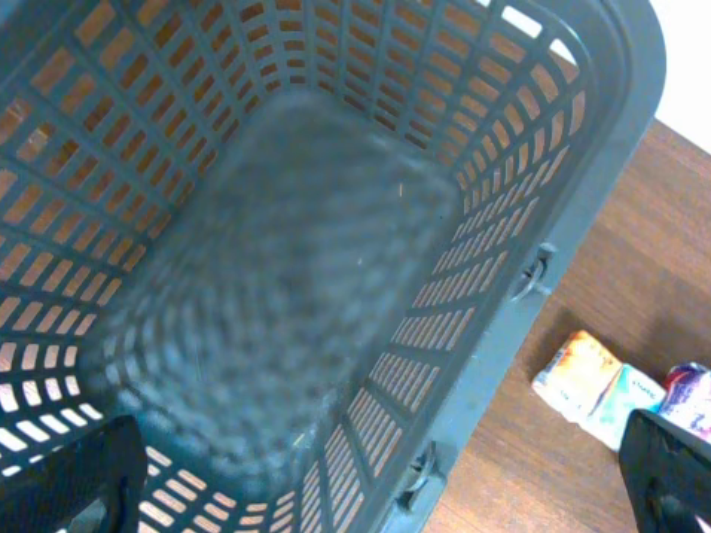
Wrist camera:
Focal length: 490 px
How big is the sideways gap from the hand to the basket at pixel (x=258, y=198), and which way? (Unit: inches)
Roughly 5.1in left for the basket.

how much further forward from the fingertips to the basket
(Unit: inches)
The basket is 15.4in ahead.

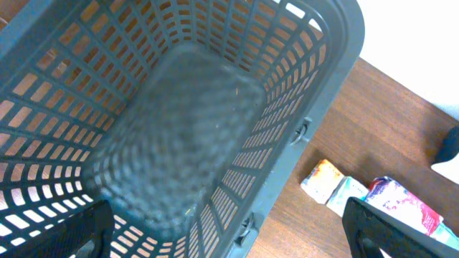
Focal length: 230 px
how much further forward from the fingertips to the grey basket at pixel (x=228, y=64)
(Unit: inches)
The grey basket is 16.6in ahead.

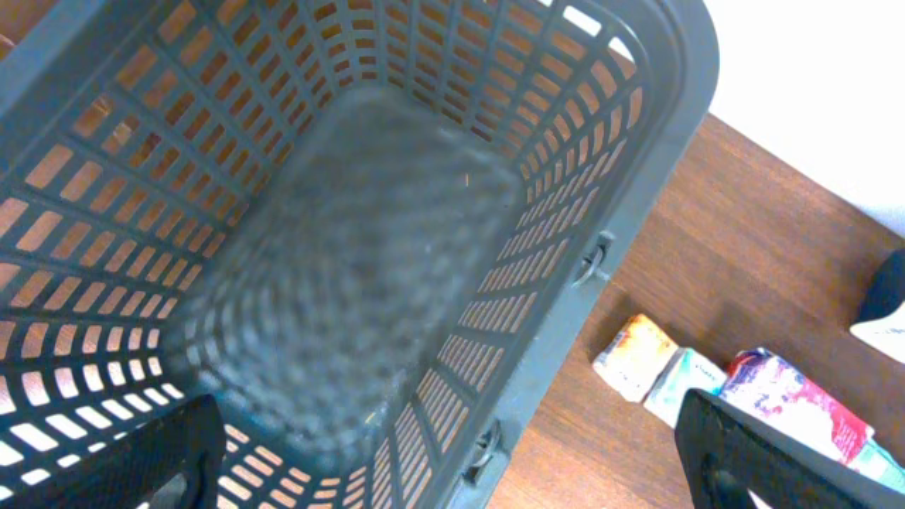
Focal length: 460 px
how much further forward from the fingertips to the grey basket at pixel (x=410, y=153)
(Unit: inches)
The grey basket is 16.1in ahead.

